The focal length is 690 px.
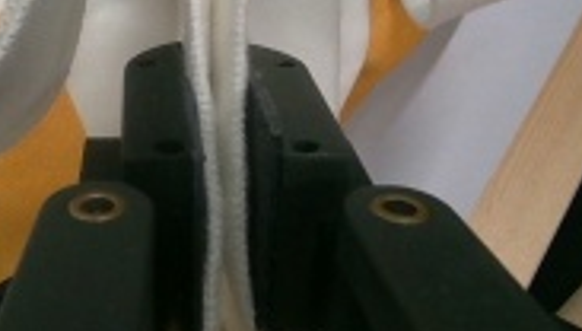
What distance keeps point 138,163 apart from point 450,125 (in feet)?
0.552

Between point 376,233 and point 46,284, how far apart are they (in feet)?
0.112

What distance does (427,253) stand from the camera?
7.3 centimetres

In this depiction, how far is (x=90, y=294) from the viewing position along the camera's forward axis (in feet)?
0.205

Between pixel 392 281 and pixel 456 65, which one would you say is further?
pixel 456 65

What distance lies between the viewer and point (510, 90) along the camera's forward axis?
248 mm

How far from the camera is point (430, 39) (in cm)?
24.3

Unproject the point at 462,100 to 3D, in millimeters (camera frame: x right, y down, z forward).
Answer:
(55, -22, 240)

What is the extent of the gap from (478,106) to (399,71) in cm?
2.9

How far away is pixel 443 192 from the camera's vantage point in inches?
8.94

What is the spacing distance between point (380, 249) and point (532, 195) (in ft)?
0.630

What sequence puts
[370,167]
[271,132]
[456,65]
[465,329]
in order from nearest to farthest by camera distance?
[465,329]
[271,132]
[370,167]
[456,65]

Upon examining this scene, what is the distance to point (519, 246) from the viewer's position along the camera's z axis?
0.246 metres

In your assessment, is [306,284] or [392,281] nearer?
[392,281]

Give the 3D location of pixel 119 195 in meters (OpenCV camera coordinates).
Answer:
(-0.020, 0.004, 0.077)

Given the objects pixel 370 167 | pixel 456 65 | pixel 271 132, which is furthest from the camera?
pixel 456 65

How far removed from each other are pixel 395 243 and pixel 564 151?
20.4cm

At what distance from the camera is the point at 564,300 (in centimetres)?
33.1

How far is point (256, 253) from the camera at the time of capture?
0.301 ft

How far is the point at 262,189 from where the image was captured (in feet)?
0.294

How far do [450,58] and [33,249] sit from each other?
19.8cm

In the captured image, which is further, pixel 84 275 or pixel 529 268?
pixel 529 268

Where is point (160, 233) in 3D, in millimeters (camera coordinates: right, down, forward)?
(-16, 9, 85)
